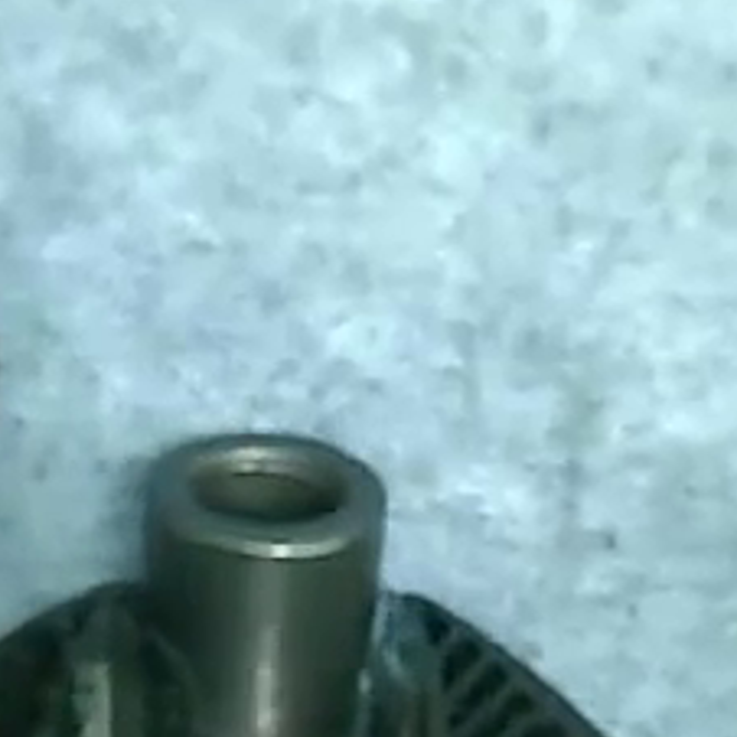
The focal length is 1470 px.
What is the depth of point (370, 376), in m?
0.113
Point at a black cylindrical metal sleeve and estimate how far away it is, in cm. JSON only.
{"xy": [249, 503], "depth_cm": 11.1}
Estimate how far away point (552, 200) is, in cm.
10.8
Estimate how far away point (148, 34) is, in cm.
10.4
